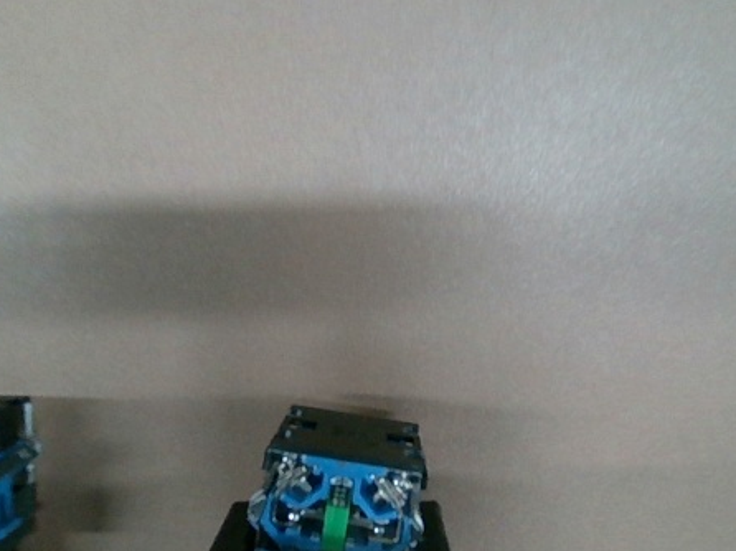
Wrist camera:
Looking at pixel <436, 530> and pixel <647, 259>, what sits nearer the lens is pixel <436, 530>.
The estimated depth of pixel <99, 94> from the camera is 0.164 m.
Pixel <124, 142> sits 0.165 m from the camera.
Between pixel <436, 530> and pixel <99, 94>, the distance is 0.134 m.
